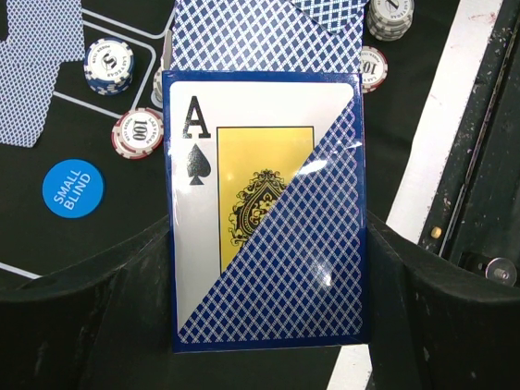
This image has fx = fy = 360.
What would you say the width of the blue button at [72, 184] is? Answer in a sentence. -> The estimated width of the blue button at [72, 184] is 5.1 cm.
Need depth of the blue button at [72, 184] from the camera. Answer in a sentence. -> The z-distance from the camera to the blue button at [72, 184] is 30.7 cm.
